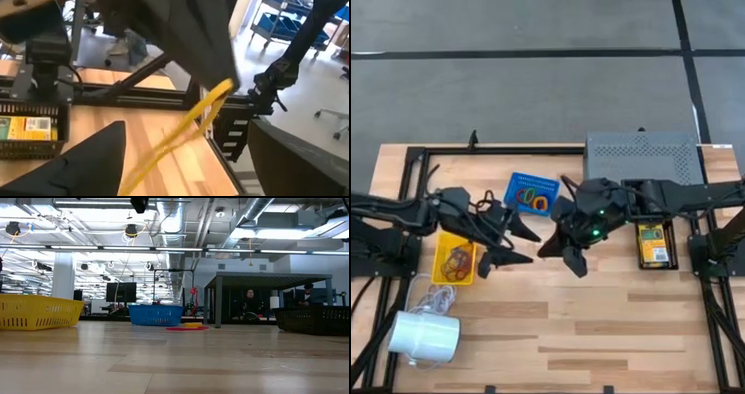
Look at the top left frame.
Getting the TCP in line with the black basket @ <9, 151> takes 26.0 cm to the left and 19.1 cm down.
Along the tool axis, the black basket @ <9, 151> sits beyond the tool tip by 26.9 cm.
